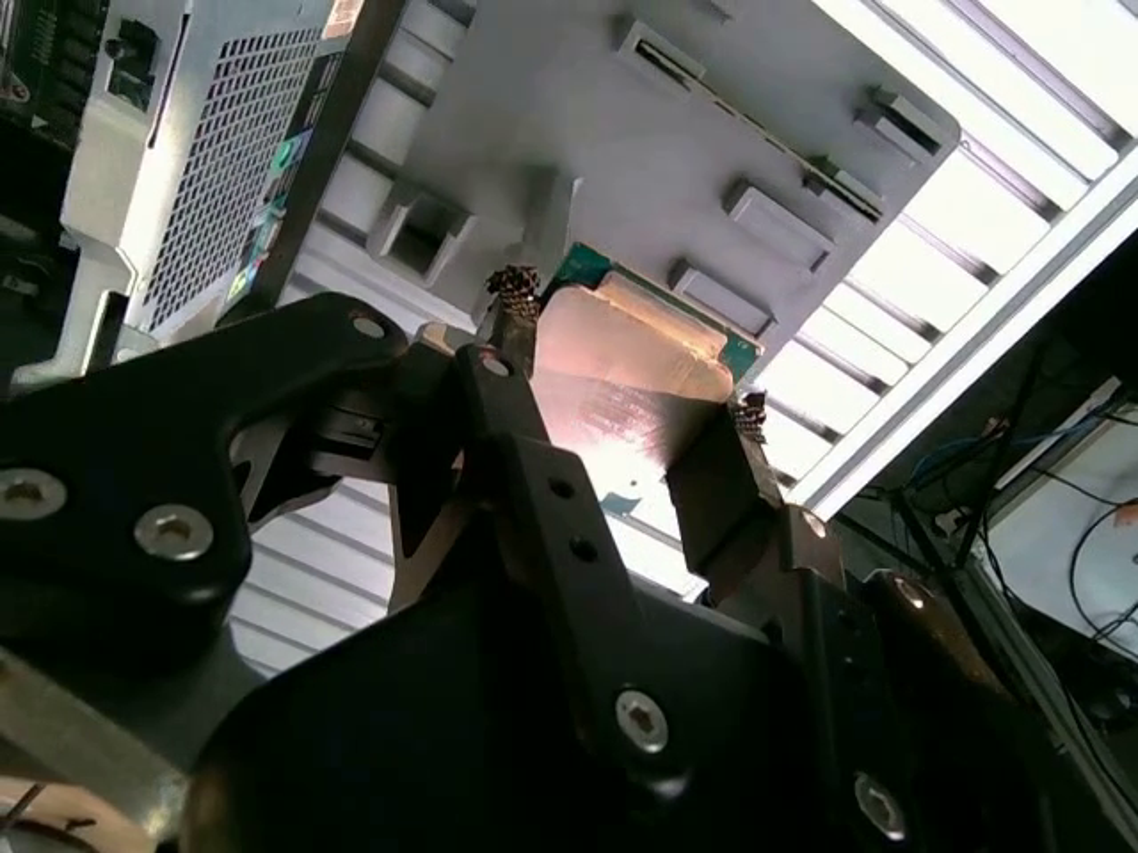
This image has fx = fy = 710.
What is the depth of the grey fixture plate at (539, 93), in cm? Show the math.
Physical size ≈ 23.5 cm
Edge pixels: (426, 119), (906, 200)
Apparent size = sqrt((906 - 426)^2 + (200 - 119)^2) = 487 px
Depth = focal length * physical size / apparent size = 710 * 23.5 / 487 = 34.3 cm
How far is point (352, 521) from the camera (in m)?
0.47
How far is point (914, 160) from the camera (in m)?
0.32
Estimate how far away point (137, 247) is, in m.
0.20
